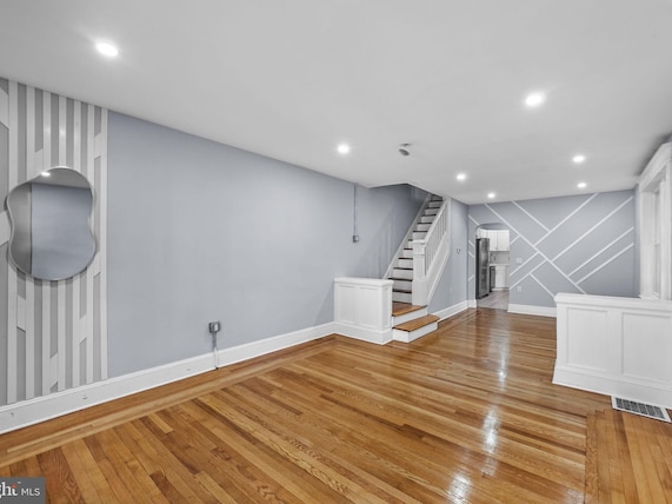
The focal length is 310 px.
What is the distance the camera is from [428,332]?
204 inches

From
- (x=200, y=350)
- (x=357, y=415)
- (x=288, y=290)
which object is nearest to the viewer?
(x=357, y=415)

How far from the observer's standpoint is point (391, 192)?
21.0ft

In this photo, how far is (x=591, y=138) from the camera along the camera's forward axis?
126 inches

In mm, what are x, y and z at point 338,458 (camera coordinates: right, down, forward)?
(18, 1339, 1994)

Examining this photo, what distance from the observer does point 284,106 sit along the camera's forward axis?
8.70ft

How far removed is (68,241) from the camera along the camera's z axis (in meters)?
2.56

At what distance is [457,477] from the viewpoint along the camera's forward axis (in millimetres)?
1806

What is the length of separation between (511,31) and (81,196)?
131 inches

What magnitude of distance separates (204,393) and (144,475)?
3.45ft

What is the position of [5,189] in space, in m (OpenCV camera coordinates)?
(-2.44, -0.46, 2.31)

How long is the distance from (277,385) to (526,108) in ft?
11.2

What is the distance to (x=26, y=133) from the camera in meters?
2.38

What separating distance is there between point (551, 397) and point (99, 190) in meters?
4.50

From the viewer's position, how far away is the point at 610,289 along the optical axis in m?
5.97

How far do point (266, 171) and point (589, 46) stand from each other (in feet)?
10.8

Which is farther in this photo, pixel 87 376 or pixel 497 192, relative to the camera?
pixel 497 192

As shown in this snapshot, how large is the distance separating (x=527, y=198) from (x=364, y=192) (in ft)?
12.5

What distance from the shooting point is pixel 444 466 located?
1.90 m

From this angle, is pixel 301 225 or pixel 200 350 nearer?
pixel 200 350

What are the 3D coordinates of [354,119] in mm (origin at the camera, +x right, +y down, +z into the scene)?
(180, -1241, 2881)

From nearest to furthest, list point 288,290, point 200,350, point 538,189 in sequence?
point 200,350, point 288,290, point 538,189

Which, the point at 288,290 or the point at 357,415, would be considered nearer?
the point at 357,415
